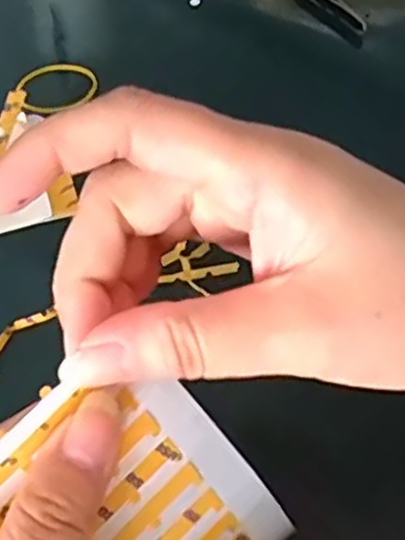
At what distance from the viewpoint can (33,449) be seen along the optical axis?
186mm

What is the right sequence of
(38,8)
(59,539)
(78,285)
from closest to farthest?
(59,539), (78,285), (38,8)

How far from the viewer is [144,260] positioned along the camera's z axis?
217 millimetres

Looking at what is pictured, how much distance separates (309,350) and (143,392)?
5.0 cm

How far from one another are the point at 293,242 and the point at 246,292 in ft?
0.06

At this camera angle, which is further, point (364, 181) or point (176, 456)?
point (176, 456)

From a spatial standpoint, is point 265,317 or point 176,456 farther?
point 176,456

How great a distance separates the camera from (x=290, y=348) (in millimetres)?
179

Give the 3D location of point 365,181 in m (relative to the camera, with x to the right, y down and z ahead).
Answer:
(0.042, -0.023, 0.181)

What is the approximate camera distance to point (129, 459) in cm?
19.8

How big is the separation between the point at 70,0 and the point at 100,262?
18.69 inches

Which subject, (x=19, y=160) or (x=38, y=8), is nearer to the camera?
(x=19, y=160)

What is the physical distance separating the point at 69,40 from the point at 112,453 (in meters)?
0.52

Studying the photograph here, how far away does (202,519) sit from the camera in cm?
20.4

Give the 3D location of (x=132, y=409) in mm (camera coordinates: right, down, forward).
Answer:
(-19, 38, 199)

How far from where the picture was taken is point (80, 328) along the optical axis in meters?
0.20

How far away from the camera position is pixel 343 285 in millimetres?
177

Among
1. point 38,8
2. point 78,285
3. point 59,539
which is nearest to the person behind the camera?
point 59,539

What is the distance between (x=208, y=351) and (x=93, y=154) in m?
0.06

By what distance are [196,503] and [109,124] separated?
0.11 metres

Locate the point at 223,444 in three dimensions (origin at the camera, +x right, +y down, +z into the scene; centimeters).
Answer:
(0.6, 4.9, 20.6)

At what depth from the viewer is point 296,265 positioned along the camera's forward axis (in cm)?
18.2

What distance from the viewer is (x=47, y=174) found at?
176 millimetres
